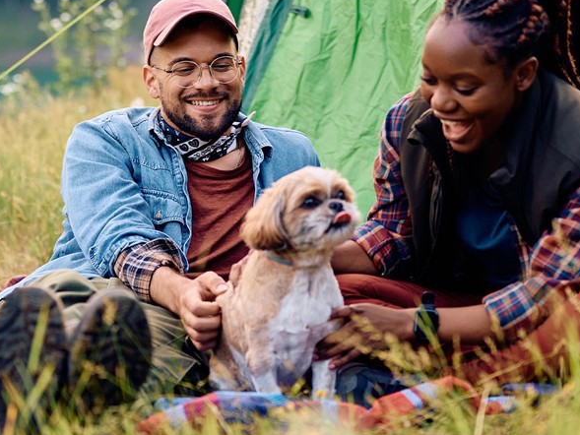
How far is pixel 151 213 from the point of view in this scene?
3225 mm

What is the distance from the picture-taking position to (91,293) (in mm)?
2815

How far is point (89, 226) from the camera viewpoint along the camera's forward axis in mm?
3158

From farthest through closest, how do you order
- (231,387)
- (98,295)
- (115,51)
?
(115,51) > (231,387) > (98,295)

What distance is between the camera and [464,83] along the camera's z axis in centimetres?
274

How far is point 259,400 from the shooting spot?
2.69 meters

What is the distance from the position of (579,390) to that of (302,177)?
852 millimetres

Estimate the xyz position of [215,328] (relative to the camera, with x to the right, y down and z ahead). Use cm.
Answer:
(-21, 30, 288)

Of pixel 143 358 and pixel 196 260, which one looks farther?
pixel 196 260

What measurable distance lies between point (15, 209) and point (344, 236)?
283 centimetres

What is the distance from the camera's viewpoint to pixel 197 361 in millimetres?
2993

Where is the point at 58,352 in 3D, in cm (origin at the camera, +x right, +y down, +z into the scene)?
(-52, 31, 237)

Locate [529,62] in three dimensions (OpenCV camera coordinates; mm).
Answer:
(646, -419, 2800)

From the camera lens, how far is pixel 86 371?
2.36 m

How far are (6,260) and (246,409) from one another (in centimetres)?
234

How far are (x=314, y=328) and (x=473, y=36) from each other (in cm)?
88

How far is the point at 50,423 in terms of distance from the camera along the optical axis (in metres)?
2.35

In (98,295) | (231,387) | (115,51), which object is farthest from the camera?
(115,51)

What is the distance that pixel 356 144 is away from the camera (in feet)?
15.3

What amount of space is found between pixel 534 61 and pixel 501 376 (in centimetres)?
85

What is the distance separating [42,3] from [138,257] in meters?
5.52

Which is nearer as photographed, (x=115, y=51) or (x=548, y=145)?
(x=548, y=145)

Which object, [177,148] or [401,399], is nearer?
[401,399]
